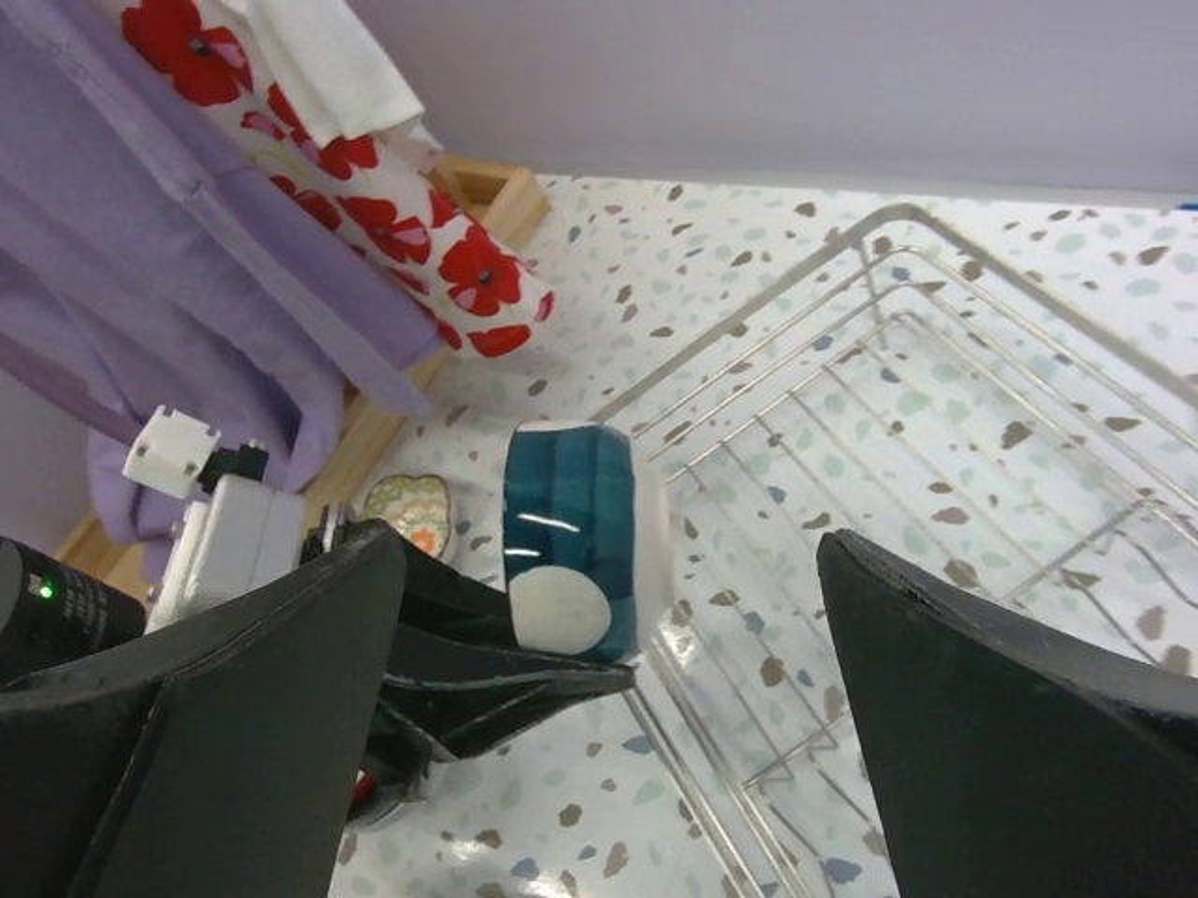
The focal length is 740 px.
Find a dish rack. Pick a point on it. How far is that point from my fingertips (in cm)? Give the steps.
Where the fingertips would meet: pixel (606, 549), depth ≈ 14.9 cm
Dish rack: pixel (905, 393), depth ≈ 51.2 cm
Forward = object depth − fingertip depth = 51.2 − 14.9 = 36.3 cm
Right of the fingertips ≈ 20.4 cm
Down from the fingertips ≈ -6.4 cm
Total distance = √(forward² + right² + down²) = √(36.3² + 20.4² + (-6.4)²) = 42.1 cm
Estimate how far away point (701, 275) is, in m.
0.62
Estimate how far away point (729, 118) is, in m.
0.64
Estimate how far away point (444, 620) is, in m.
0.28
